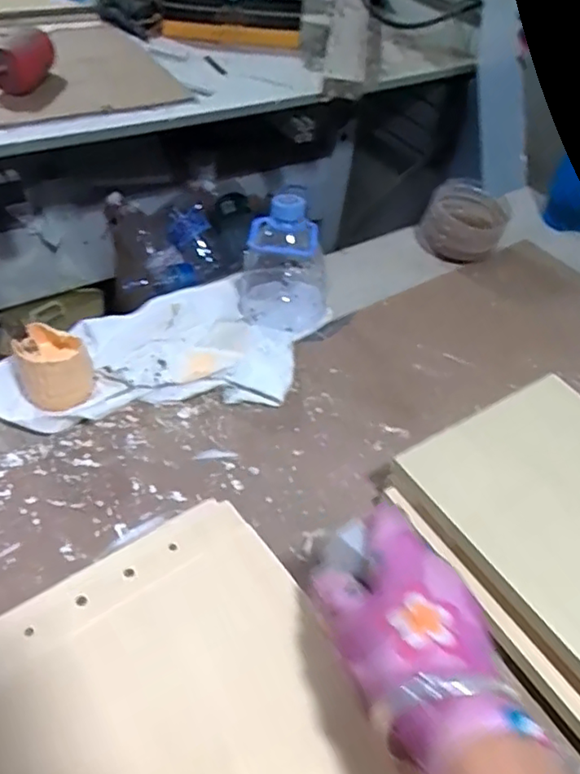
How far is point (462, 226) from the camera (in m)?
0.753
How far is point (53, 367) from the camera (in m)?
0.503
